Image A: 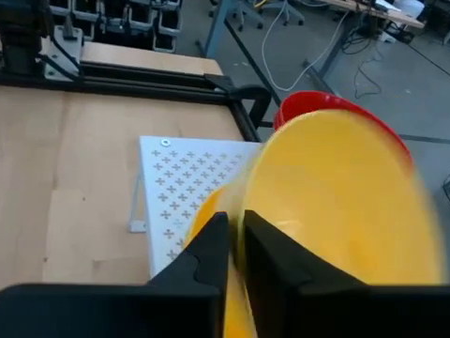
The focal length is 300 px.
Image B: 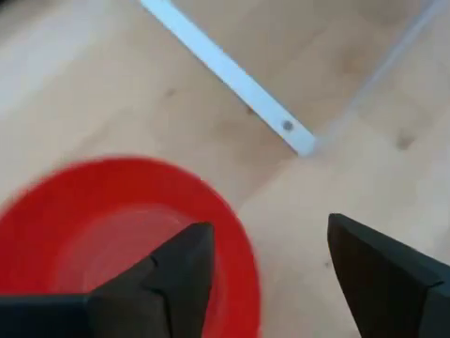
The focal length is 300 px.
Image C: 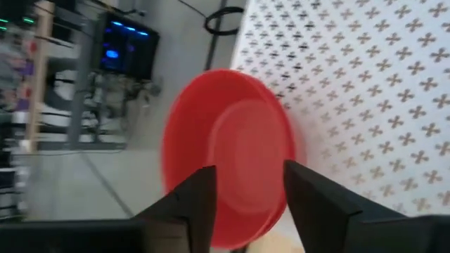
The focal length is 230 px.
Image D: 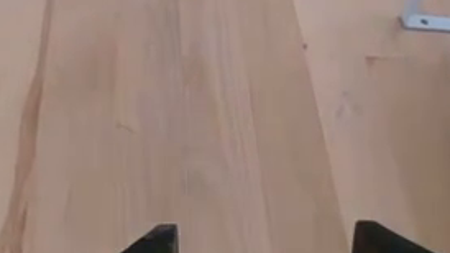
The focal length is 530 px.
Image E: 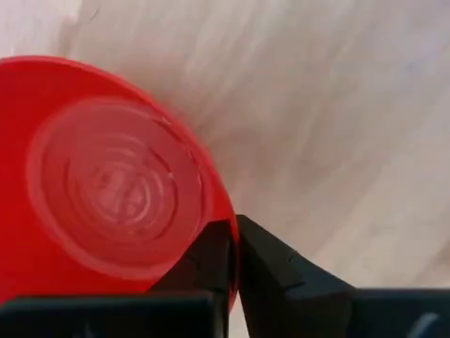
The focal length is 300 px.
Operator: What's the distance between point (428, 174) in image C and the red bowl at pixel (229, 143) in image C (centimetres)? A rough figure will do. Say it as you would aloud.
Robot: Thirteen centimetres.
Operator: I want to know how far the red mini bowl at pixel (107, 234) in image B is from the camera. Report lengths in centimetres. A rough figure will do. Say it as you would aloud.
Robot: Sixteen centimetres.
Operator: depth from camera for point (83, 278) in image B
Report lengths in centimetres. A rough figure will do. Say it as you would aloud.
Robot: Fifteen centimetres.
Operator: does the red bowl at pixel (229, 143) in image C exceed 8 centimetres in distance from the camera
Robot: Yes.
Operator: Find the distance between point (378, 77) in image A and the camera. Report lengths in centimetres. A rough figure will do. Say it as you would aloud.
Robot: Three hundred fifty-four centimetres.
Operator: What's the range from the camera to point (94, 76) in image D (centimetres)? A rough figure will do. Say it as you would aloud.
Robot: Thirty-six centimetres.
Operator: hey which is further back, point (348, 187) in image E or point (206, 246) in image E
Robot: Point (348, 187) in image E.
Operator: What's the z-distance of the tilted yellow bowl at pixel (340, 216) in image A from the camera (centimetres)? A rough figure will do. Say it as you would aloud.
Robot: Seventeen centimetres.
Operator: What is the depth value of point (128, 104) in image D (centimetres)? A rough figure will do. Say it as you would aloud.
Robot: Thirty-five centimetres.
